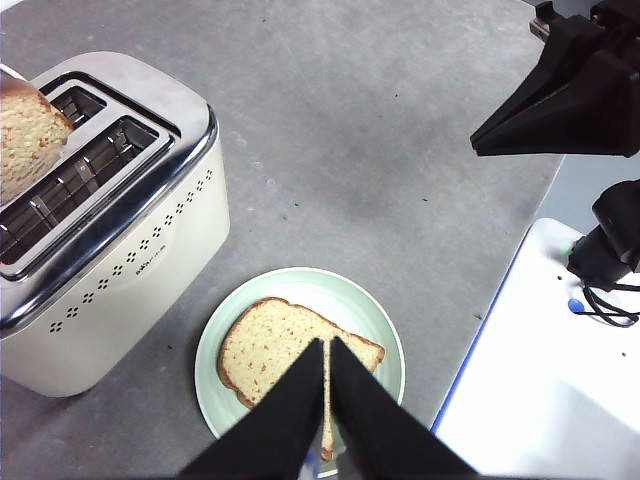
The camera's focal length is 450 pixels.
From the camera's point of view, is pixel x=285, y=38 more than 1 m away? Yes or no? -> no
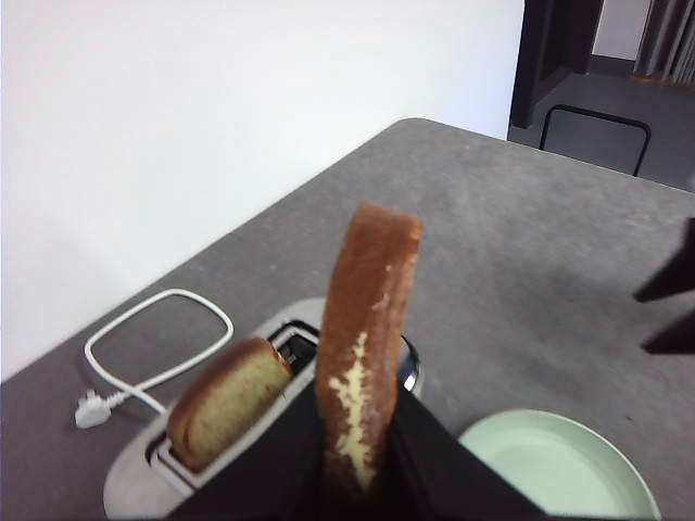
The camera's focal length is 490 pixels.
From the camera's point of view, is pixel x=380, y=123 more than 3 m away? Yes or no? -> no
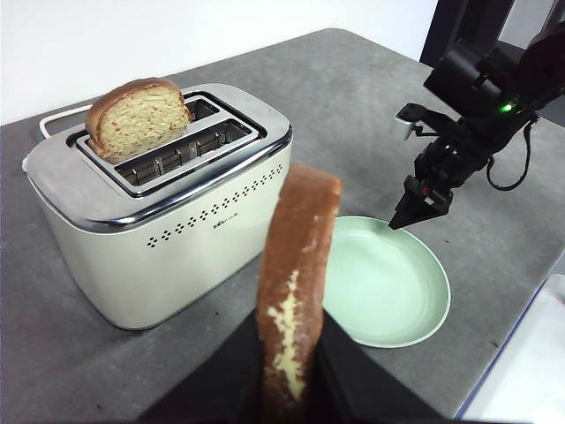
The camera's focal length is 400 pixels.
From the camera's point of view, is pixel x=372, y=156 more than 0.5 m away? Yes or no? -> yes
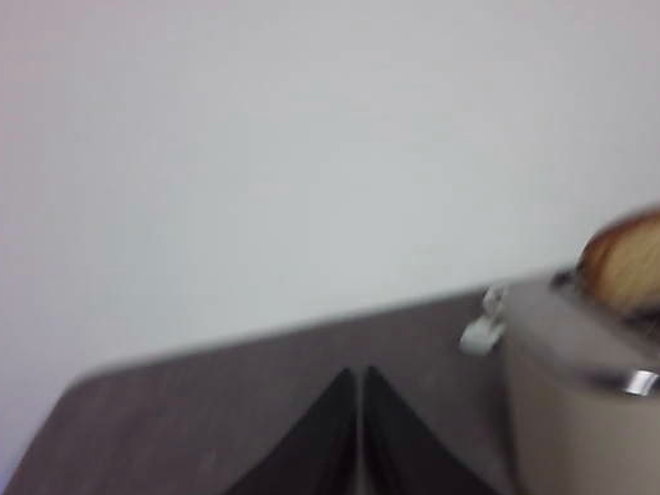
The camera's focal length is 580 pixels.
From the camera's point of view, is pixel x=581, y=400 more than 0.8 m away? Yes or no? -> no
